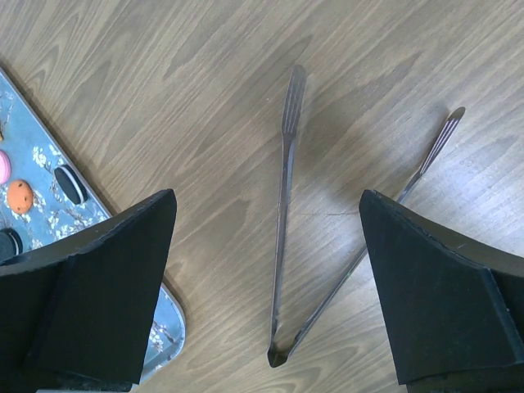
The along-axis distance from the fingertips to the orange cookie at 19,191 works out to 6.2 inches.
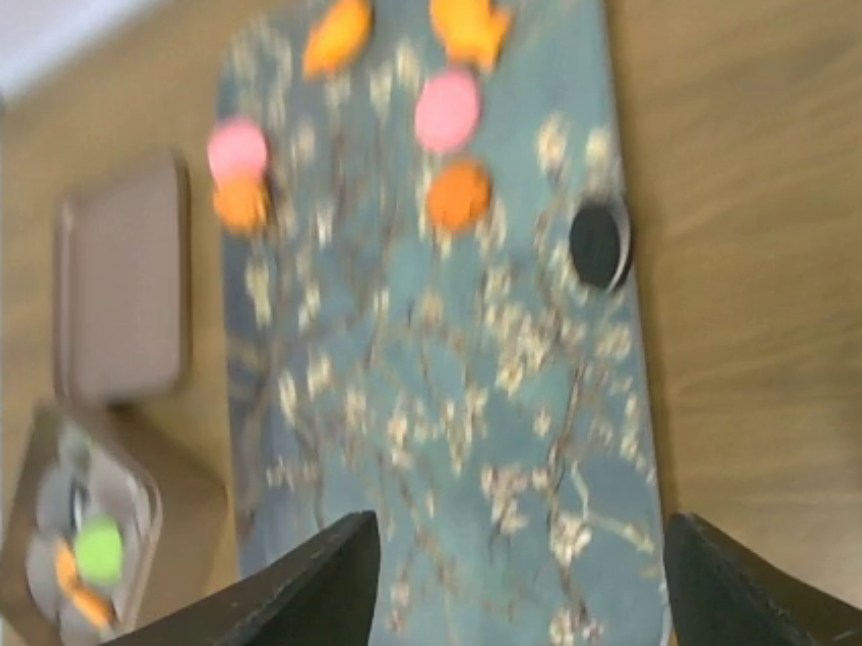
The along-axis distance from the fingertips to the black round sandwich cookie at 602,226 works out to 8.9 inches.
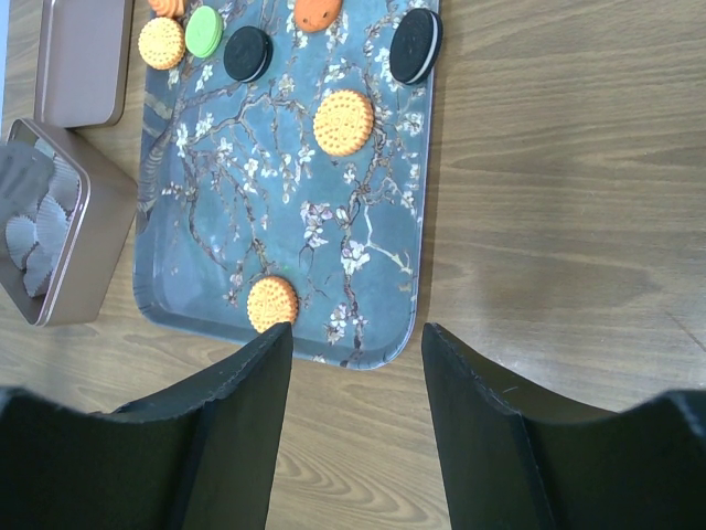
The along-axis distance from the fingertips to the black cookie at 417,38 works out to 8.2 inches.
